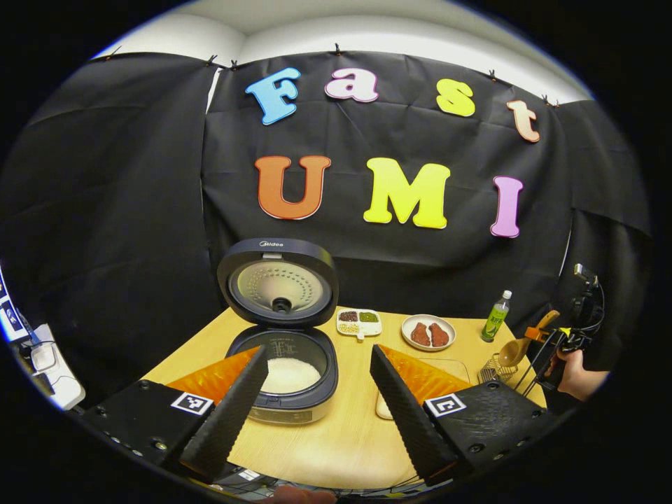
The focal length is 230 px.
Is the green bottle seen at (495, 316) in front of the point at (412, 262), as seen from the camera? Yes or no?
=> Yes
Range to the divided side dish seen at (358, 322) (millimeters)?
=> It's 690 millimeters away.
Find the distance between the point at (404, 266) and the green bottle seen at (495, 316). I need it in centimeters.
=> Around 42.6 centimeters.
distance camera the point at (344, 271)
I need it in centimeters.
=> Roughly 89.1 centimeters from the viewpoint.
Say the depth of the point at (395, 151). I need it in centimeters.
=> I'd estimate 75.9 centimeters.
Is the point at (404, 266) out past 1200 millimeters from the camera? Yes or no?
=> No
